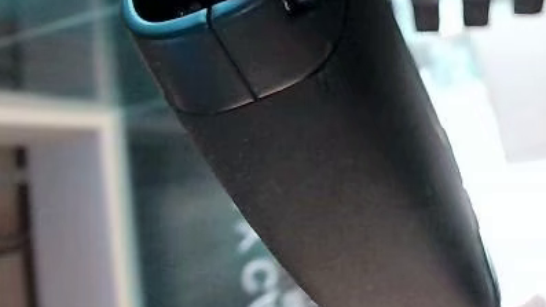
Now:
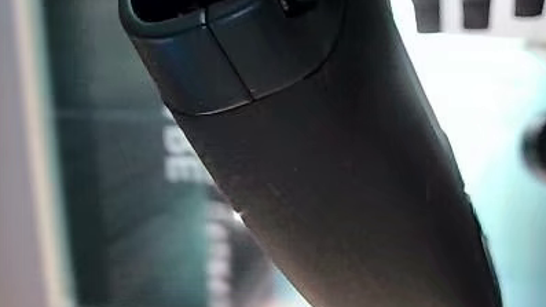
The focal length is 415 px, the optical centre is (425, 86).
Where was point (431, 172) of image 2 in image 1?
on the gripper
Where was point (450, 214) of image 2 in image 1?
on the gripper
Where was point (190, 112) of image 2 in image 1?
on the gripper
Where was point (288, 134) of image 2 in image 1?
on the gripper
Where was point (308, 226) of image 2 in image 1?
on the gripper
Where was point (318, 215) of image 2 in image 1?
on the gripper
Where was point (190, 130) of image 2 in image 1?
on the gripper
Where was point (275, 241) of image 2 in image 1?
on the gripper
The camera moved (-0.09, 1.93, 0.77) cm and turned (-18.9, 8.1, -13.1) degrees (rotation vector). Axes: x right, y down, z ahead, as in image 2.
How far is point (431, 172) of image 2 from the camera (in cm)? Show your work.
In image 1: it moves with the camera, so can't triangulate
Depth by eye ≈ 7.7 cm
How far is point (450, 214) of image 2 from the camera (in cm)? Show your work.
In image 1: it moves with the camera, so can't triangulate
Depth by eye ≈ 8.2 cm
